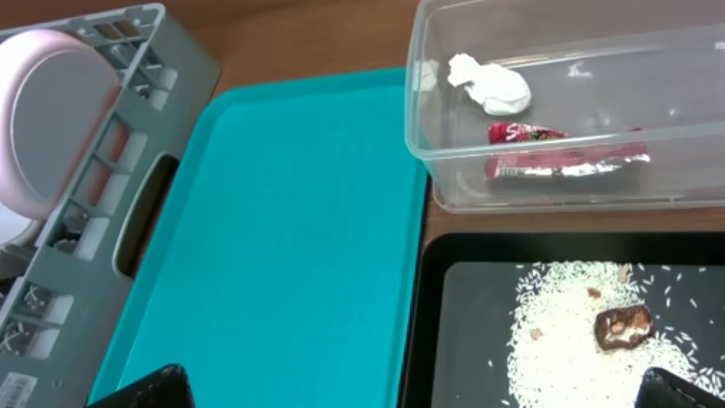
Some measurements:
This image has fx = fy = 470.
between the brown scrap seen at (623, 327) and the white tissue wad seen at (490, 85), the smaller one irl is the brown scrap.
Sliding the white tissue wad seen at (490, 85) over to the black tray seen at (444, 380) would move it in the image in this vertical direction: down.
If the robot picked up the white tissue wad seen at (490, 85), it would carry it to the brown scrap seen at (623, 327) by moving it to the right in the frame.
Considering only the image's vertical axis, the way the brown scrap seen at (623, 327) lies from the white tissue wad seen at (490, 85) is down.
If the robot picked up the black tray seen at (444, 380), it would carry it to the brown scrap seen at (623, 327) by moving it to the right in the frame.
